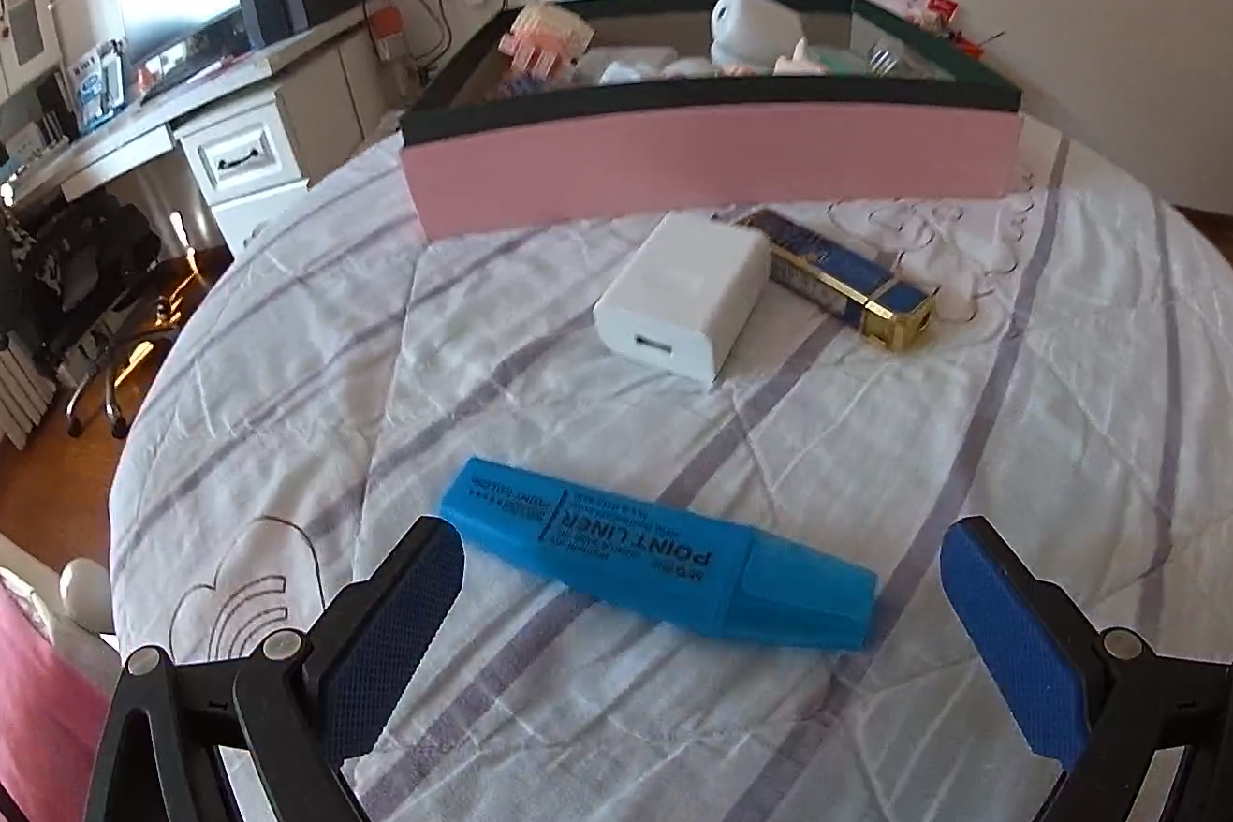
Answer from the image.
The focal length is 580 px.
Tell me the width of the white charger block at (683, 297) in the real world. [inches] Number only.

1.7

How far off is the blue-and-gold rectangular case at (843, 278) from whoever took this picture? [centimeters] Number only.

18.5

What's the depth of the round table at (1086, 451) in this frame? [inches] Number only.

5.6

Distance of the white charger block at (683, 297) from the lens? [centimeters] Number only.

16.8

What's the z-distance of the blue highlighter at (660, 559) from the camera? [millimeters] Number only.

115

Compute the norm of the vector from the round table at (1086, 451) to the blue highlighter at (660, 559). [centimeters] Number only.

12.8

